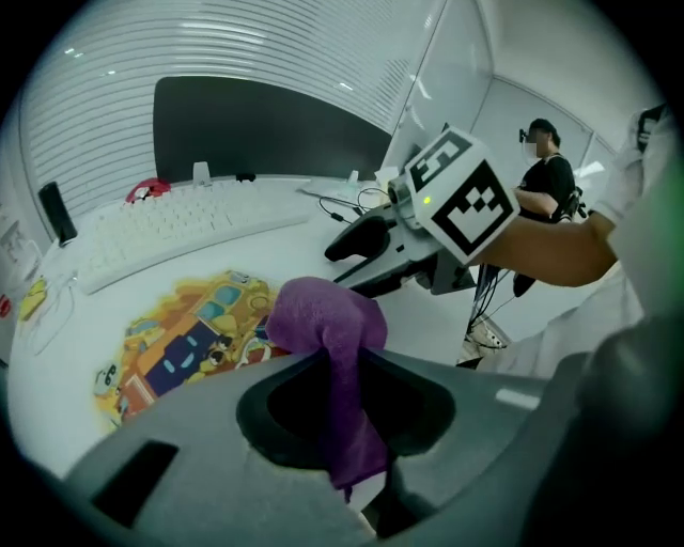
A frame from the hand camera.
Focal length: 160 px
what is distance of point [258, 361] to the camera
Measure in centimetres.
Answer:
Around 11 cm.
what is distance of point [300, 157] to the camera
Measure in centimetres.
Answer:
Around 43 cm.
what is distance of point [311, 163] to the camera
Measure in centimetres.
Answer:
Around 47 cm.
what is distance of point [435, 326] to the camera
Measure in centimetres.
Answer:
Around 20 cm.
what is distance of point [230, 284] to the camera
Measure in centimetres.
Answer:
Around 15 cm.
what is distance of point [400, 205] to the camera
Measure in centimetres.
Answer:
Around 14 cm.
